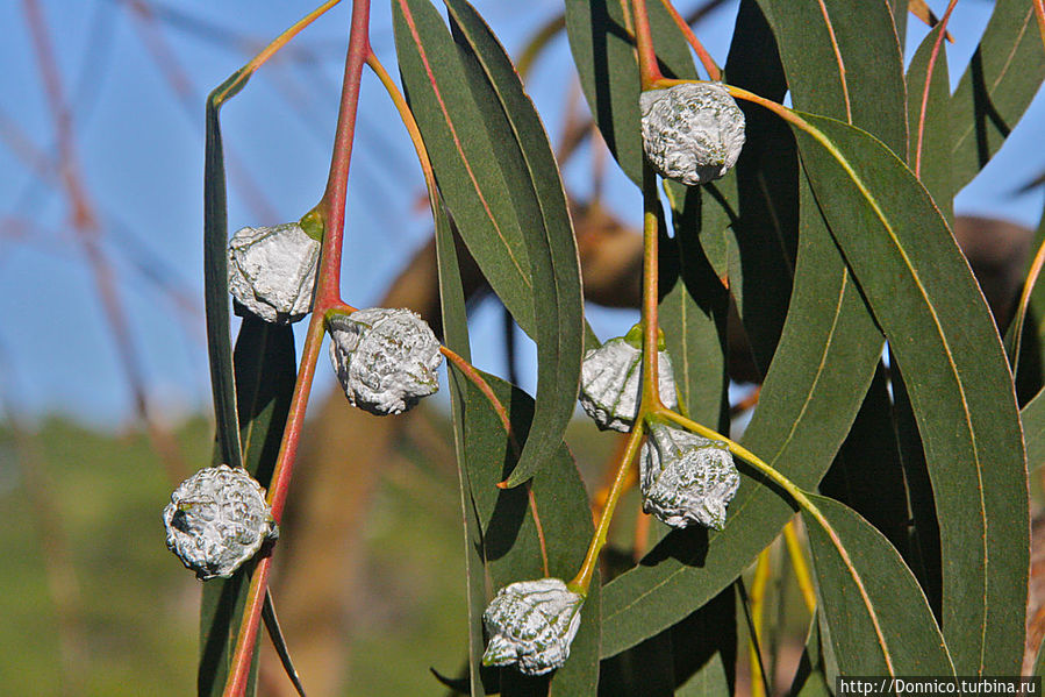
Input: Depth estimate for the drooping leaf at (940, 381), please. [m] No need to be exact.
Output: In this image, the depth of the drooping leaf at (940, 381) is roughly 0.25 m.
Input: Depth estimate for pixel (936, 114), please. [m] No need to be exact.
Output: In this image, the depth of pixel (936, 114) is roughly 0.30 m.
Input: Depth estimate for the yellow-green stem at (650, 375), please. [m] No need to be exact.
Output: In this image, the depth of the yellow-green stem at (650, 375) is roughly 0.25 m.
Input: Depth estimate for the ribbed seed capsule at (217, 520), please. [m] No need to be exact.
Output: In this image, the depth of the ribbed seed capsule at (217, 520) is roughly 0.23 m.
